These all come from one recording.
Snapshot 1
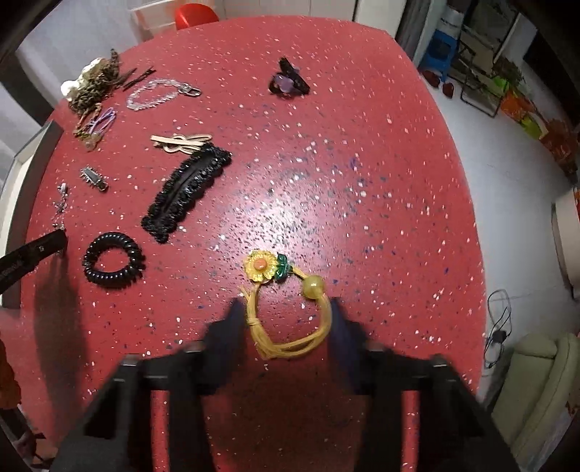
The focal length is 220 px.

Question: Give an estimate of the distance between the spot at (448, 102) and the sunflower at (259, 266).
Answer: 167.6 cm.

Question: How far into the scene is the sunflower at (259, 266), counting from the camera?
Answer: 12.4 cm.

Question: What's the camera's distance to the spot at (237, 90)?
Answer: 17.2 cm.

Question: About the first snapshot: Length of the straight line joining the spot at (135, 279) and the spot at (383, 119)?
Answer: 24.0 cm.

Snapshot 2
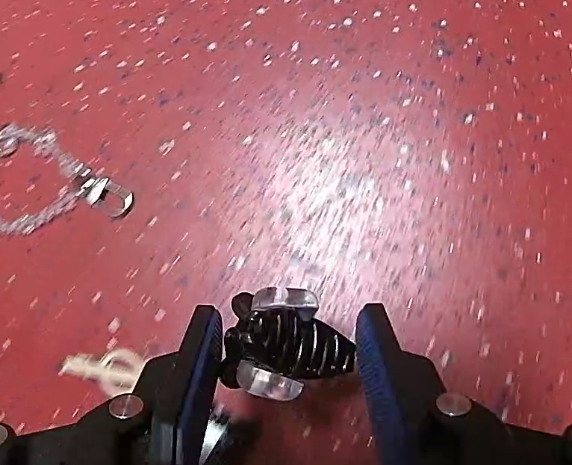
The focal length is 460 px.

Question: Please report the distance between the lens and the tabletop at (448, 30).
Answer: 17.9 cm.

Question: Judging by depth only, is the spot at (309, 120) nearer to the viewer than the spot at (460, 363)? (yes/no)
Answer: No.

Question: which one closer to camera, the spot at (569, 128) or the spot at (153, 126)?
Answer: The spot at (569, 128).

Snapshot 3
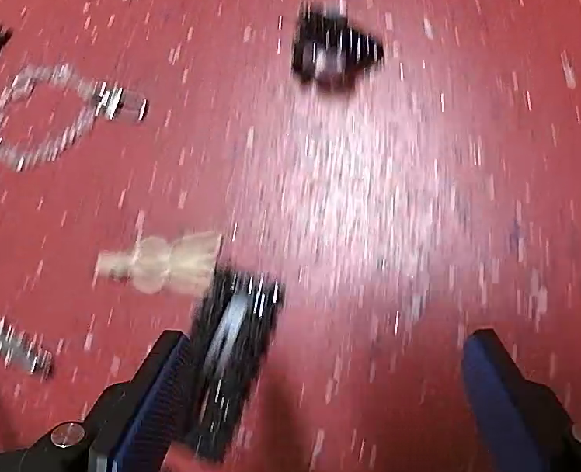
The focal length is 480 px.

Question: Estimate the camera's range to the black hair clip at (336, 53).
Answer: 16.4 cm.

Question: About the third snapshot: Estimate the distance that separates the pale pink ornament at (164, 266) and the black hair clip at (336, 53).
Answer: 10.4 cm.

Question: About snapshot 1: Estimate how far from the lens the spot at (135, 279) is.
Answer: 13.0 cm.

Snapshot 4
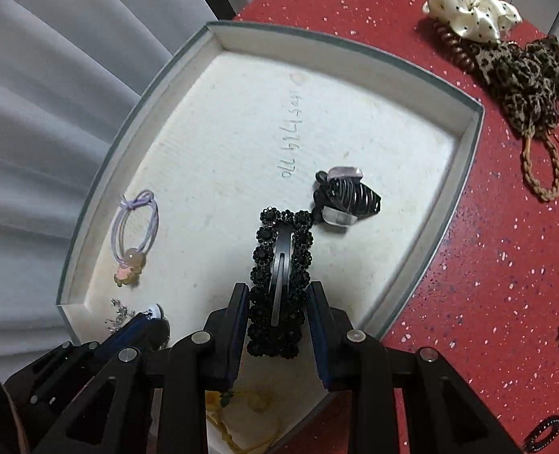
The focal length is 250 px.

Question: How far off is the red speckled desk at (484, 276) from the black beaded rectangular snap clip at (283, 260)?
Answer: 11.9 cm.

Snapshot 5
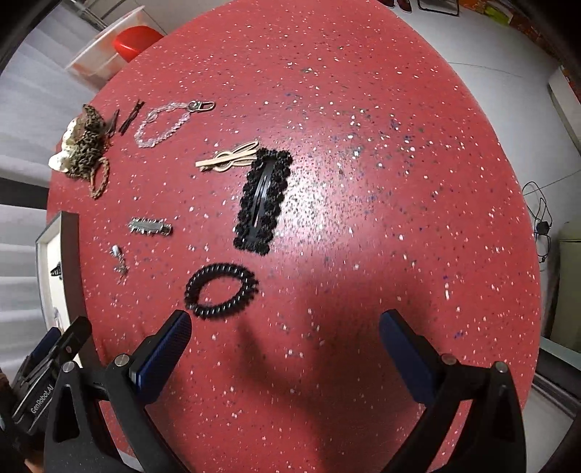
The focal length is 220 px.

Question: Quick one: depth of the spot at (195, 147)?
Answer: 18.1 cm.

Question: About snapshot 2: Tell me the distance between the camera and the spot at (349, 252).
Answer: 16.6 cm.

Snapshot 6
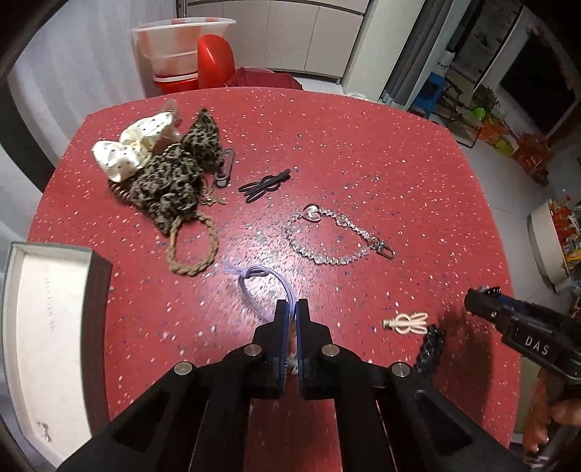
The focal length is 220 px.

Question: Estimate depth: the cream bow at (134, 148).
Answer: 16.1 cm.

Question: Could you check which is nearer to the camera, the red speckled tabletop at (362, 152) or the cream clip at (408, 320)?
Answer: The cream clip.

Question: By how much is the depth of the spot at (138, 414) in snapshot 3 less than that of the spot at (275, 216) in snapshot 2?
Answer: 8.9 cm.

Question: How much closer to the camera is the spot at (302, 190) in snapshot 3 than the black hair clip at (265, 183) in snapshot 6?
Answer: 3.9 cm.

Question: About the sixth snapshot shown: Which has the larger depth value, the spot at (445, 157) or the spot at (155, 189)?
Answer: The spot at (445, 157).

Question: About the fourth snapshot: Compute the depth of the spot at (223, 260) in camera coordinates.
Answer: 14.2 cm.

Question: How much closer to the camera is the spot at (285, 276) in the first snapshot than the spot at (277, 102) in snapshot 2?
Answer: 5.4 cm.

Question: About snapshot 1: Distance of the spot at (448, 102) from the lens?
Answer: 92.6 cm.

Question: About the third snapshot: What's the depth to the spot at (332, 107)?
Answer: 17.7 cm.

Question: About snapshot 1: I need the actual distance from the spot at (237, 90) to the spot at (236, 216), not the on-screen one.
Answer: 13.5 cm.

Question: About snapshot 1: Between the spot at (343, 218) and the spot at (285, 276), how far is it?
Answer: 5.2 cm.

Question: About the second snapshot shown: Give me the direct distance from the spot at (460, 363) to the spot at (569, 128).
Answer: 10.5 cm.

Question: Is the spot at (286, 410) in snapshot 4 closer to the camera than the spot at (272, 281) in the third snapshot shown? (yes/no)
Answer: Yes.

